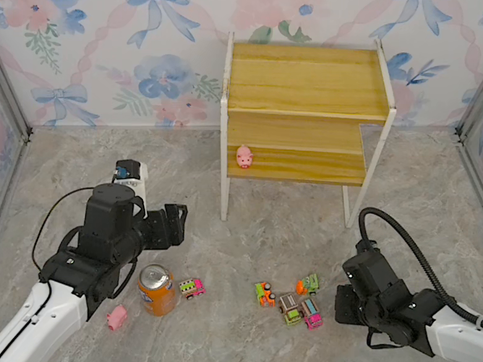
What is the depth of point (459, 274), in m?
0.972
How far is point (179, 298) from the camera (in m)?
0.932
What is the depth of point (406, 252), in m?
1.006
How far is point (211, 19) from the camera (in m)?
1.029
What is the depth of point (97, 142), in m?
1.213
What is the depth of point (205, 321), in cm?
90.9
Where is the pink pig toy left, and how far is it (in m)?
(119, 315), 0.901 m
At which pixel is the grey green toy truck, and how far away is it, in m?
(291, 309), 0.888 m
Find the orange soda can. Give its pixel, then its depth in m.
(156, 289), 0.836 m
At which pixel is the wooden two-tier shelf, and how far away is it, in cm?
(320, 114), 79.7 cm
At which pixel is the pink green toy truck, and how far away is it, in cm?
(190, 288), 91.7 cm
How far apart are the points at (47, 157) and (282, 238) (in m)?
0.624
